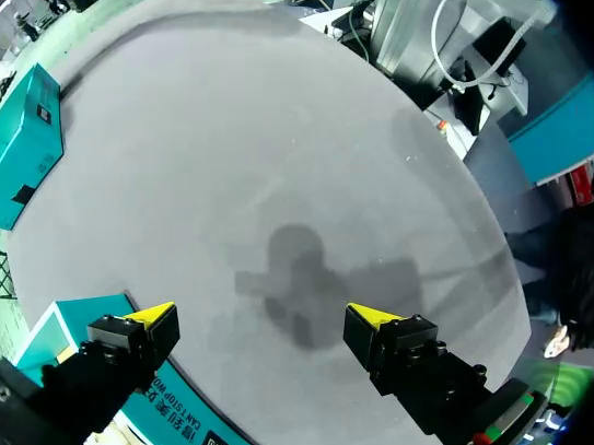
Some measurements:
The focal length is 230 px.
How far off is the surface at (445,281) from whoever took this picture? 31.2 centimeters
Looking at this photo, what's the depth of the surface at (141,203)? 29.2 centimeters
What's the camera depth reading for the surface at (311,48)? 37.8 centimeters
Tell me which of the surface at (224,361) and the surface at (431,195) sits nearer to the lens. the surface at (224,361)
